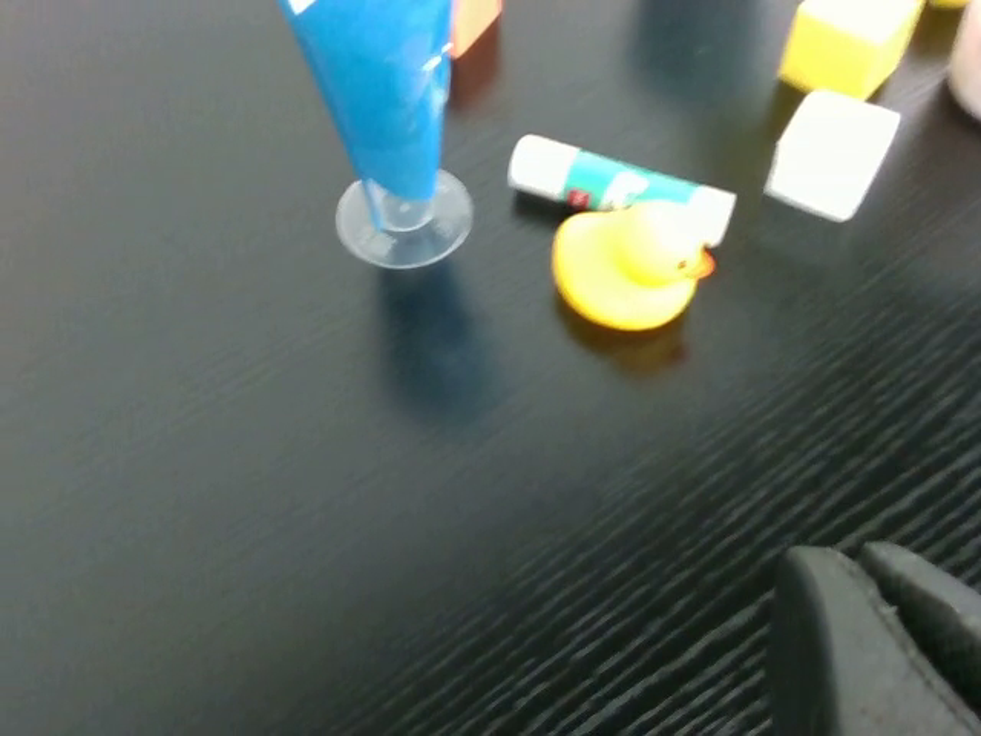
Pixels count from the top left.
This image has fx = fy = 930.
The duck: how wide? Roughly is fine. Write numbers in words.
fifty-six millimetres
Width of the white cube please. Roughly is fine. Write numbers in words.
thirty-six millimetres
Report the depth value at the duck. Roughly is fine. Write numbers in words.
three hundred twenty millimetres
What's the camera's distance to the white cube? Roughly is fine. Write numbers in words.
three hundred forty-six millimetres
